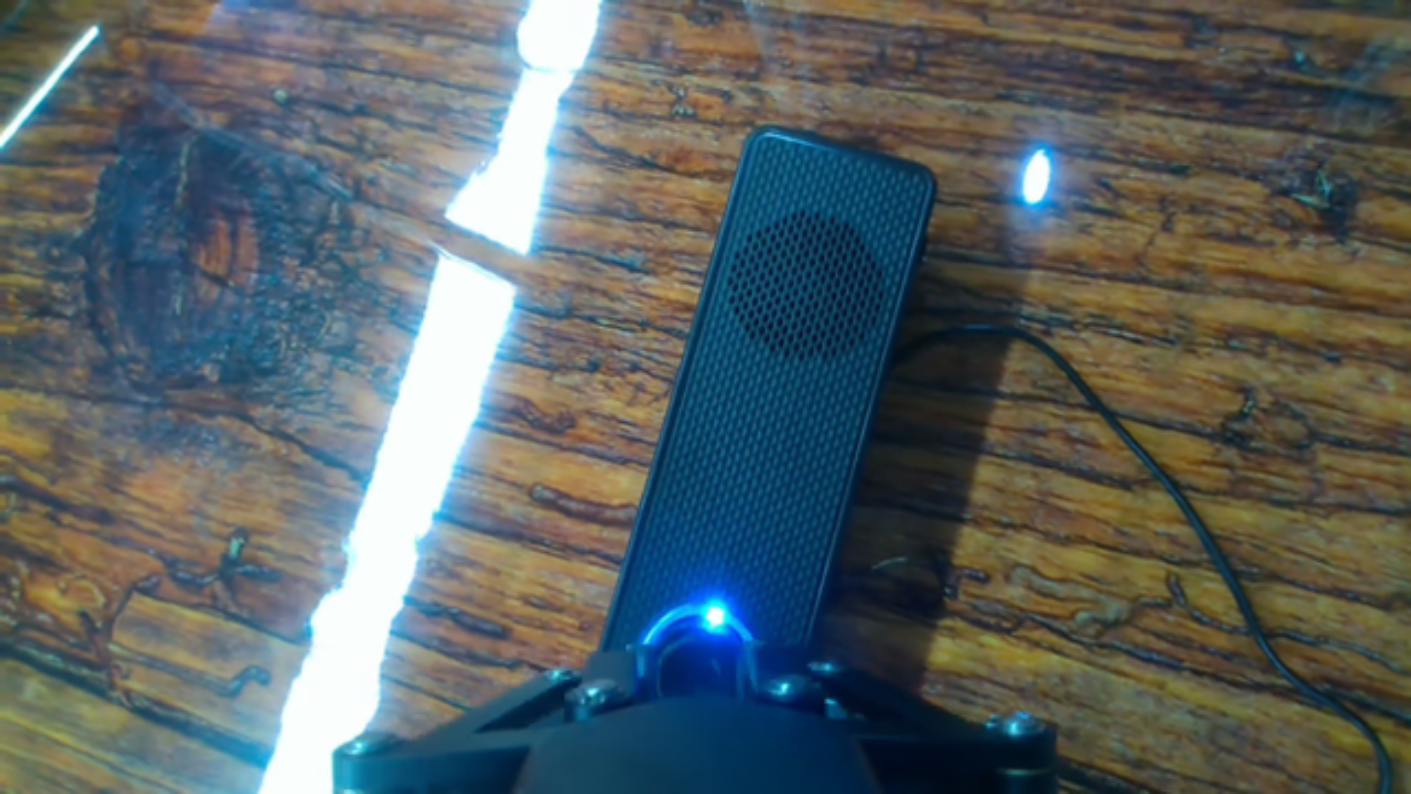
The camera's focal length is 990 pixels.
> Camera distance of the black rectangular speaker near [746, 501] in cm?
Approximately 28.3 centimeters.
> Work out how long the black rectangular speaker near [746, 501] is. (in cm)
Approximately 13.7 centimeters.
